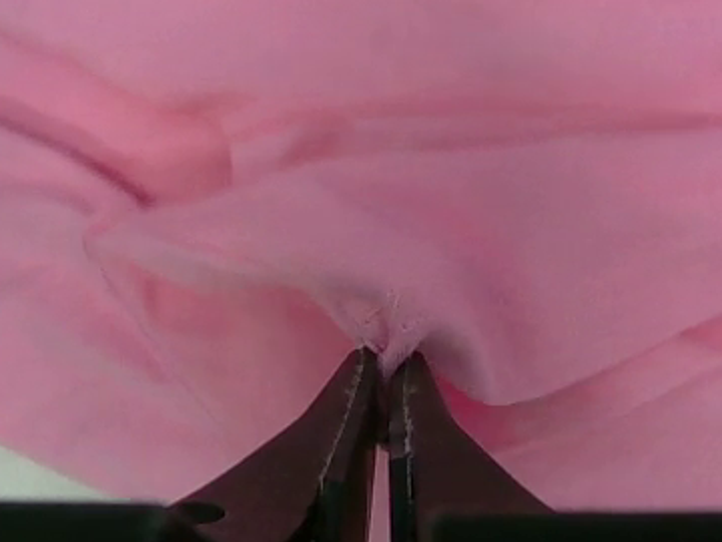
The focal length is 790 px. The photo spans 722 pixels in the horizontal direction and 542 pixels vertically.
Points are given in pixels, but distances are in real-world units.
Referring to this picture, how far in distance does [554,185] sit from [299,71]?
0.067 meters

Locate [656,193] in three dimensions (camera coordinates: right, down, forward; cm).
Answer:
(6.7, -1.7, 17.3)

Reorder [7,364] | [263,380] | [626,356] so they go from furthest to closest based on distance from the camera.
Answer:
[7,364] → [263,380] → [626,356]

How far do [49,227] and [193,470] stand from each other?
0.074 m

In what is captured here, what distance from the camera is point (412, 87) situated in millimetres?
188

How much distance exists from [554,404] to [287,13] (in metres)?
0.114

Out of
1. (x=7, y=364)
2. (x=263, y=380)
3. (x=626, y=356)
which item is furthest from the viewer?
(x=7, y=364)

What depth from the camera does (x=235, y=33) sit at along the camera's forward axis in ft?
0.642

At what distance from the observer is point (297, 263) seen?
18.7 cm

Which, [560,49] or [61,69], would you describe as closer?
[560,49]

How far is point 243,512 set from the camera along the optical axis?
0.075m

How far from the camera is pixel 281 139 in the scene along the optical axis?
0.636 feet

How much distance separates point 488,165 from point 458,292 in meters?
0.030

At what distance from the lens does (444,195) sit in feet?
0.604

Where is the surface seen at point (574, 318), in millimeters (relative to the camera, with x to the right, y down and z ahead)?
(49, 11, 176)

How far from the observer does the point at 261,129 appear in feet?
0.643

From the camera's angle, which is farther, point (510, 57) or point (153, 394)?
point (153, 394)

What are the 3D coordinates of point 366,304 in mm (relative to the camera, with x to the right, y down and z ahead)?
(1, 8, 181)

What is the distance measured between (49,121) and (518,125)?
12.1 centimetres

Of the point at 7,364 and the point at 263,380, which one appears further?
the point at 7,364

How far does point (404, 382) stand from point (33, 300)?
0.130 metres

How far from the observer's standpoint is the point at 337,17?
7.55 inches

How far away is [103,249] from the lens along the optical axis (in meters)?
0.203
